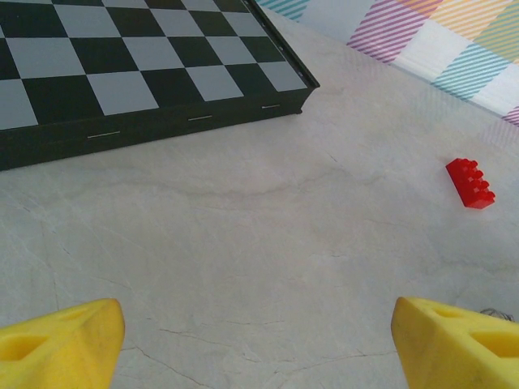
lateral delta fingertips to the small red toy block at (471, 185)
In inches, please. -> 10.7in right
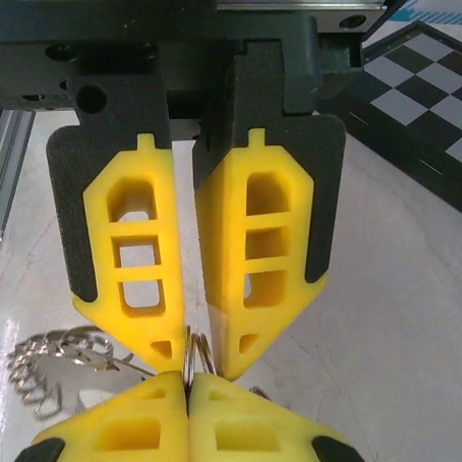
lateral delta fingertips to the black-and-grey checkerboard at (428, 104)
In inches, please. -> 9.2in right
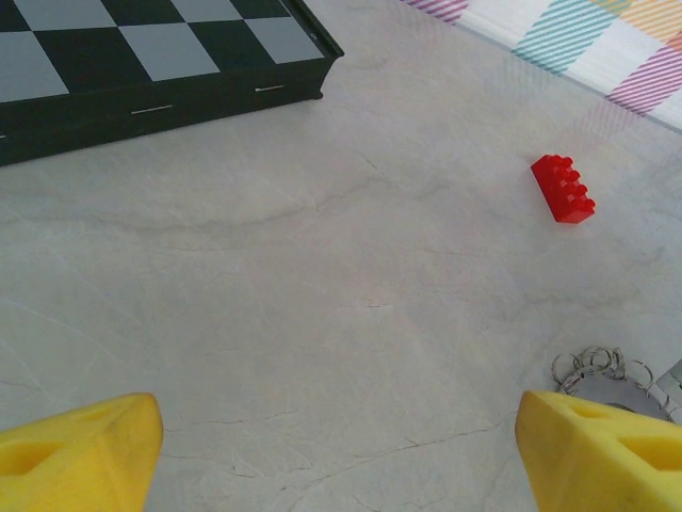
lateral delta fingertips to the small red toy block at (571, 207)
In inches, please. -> 8.3in right
